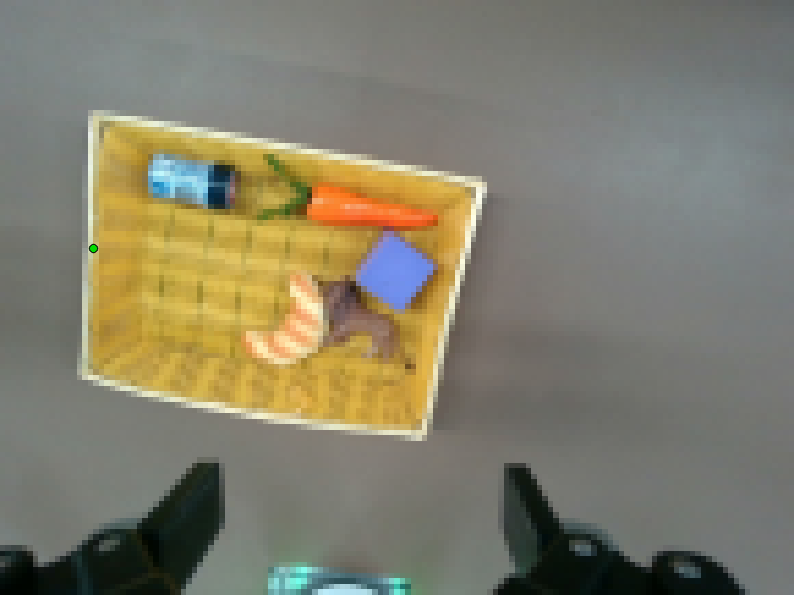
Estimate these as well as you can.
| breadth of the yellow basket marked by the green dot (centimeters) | 38 |
